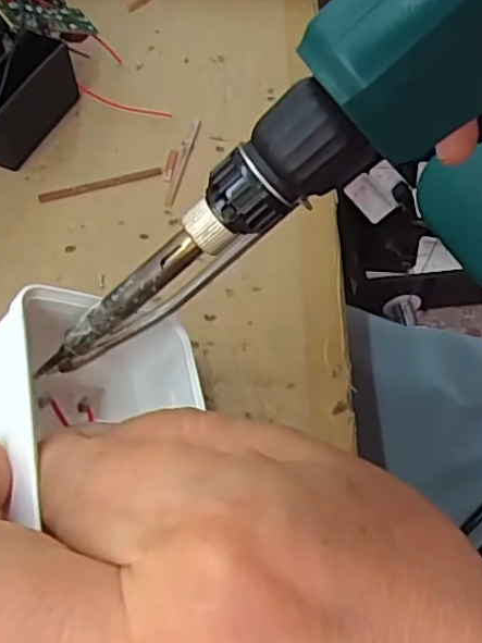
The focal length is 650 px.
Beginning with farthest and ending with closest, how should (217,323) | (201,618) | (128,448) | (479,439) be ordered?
(479,439), (217,323), (128,448), (201,618)

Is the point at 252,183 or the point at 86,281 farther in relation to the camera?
the point at 86,281

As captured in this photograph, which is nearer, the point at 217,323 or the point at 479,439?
the point at 217,323

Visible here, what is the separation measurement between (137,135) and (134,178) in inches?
0.96

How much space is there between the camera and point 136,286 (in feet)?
0.535

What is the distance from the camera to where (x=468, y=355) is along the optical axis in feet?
1.340

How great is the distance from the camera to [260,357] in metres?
0.218

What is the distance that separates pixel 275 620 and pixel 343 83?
9.6 centimetres

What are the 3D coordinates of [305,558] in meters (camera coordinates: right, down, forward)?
(0.011, 0.039, 0.113)

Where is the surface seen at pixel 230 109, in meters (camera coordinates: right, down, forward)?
(-0.005, -0.092, 0.275)

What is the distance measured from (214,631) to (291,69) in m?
0.253

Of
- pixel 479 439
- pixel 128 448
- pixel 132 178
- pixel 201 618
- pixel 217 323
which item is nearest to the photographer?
pixel 201 618

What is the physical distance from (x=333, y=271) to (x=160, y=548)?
139 mm

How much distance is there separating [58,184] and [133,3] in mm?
121

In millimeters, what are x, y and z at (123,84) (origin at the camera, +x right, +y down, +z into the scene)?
(-53, -106, 286)

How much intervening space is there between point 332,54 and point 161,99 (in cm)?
16.8

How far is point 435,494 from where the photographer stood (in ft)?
1.239

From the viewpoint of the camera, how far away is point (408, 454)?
0.385 m

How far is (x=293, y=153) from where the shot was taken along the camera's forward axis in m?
0.139

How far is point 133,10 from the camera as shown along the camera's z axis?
314mm

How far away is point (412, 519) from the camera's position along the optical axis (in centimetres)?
13.5

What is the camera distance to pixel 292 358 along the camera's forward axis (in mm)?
218

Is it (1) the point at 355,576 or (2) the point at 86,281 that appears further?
(2) the point at 86,281
